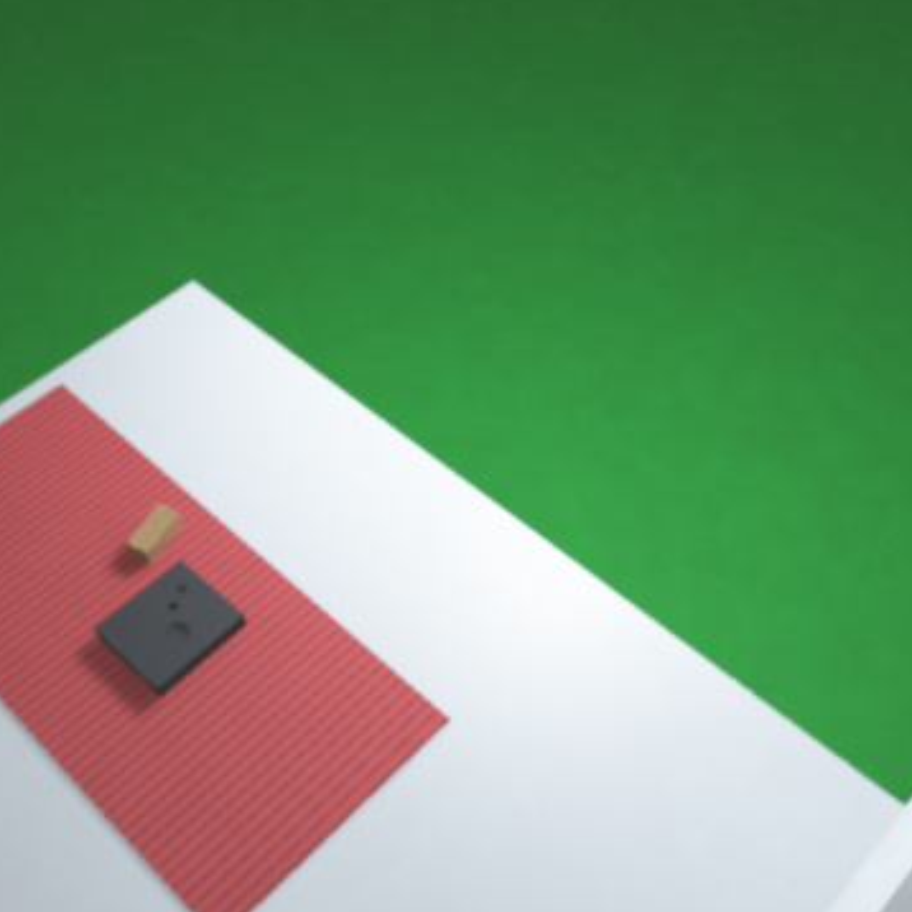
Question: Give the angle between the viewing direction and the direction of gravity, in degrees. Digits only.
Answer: 39

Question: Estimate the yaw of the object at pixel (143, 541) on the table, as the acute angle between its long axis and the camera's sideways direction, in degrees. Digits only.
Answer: 64

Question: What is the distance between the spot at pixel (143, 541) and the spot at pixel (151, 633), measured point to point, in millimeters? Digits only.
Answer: 101

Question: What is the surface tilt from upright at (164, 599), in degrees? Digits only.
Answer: 88

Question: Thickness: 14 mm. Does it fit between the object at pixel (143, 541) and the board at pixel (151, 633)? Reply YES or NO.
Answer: YES

